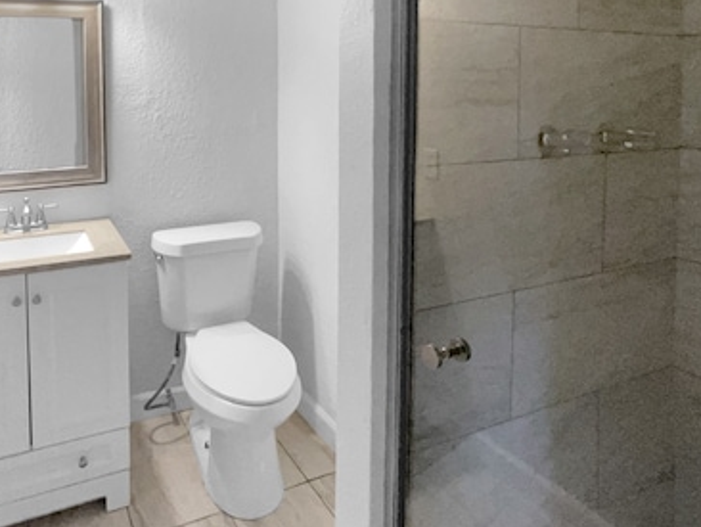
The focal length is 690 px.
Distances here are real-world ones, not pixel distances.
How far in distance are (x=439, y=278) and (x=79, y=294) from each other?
1.27 metres

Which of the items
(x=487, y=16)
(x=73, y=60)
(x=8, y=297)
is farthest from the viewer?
(x=73, y=60)

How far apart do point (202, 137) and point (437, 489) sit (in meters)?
1.84

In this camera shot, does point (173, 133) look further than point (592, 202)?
Yes

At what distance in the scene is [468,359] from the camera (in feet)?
4.68

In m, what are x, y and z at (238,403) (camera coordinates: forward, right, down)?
(2.09, -0.34, 0.42)

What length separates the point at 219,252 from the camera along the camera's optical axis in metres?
2.57

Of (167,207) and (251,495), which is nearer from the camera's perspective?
(251,495)

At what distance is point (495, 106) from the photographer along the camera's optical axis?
4.59 ft

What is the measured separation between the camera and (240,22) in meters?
2.78

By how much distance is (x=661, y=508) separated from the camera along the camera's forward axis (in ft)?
5.54

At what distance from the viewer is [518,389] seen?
1540mm

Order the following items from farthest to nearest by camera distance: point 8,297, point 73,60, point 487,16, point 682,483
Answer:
1. point 73,60
2. point 8,297
3. point 682,483
4. point 487,16

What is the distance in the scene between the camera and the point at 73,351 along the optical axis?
2143 mm

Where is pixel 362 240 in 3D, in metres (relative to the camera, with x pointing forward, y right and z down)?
(1.37, 0.02, -0.05)

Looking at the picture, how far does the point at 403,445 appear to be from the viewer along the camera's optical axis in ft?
4.61

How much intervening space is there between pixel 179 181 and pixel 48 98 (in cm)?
58

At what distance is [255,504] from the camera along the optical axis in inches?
88.7

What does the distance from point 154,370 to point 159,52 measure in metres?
1.31

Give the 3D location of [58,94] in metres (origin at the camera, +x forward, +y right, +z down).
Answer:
(2.52, -1.10, -0.64)

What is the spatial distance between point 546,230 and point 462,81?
1.25 ft

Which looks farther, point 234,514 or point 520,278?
point 234,514

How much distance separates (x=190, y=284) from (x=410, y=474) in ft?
4.51
